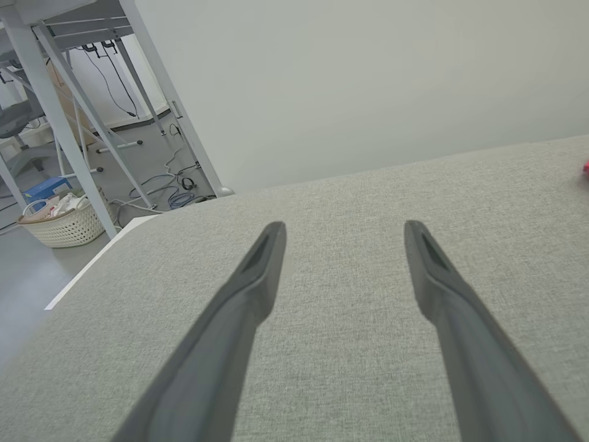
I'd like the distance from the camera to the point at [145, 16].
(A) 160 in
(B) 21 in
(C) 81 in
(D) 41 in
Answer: B
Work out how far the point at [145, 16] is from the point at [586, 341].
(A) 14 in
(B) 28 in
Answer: B
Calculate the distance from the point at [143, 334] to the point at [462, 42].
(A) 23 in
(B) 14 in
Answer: A
